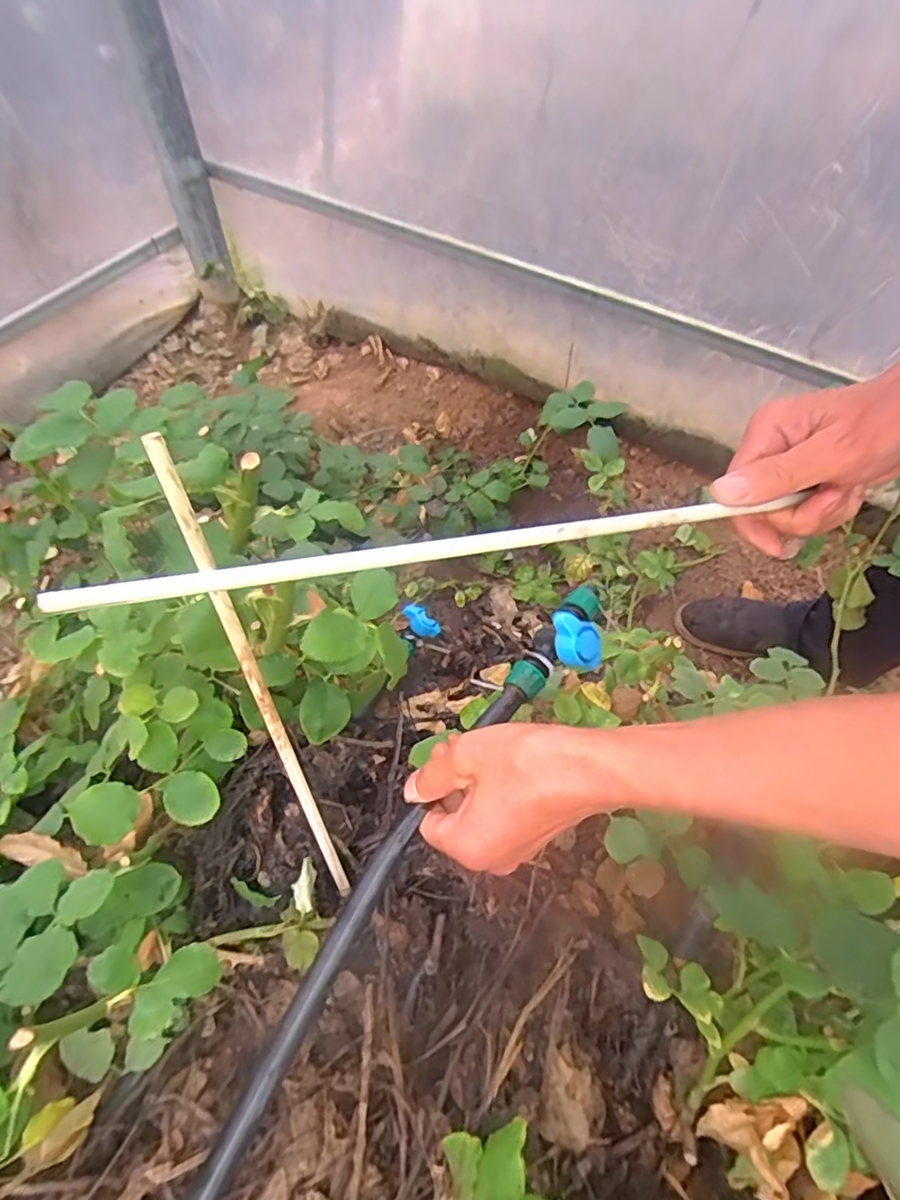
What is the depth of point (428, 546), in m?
0.263
